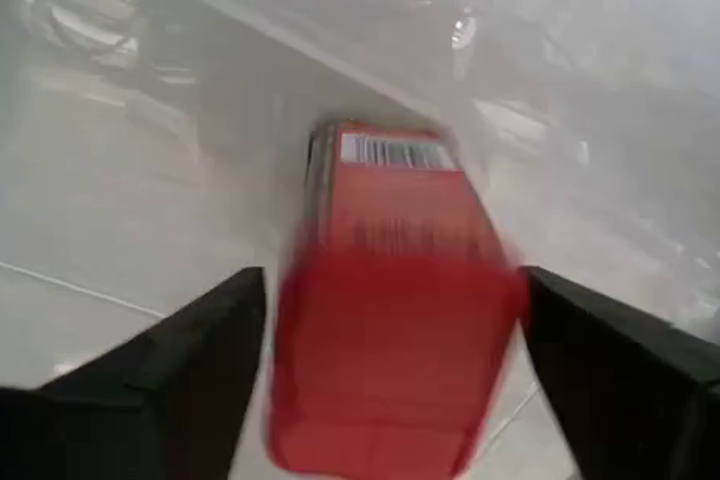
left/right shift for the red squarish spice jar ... Left by 0.3 centimeters
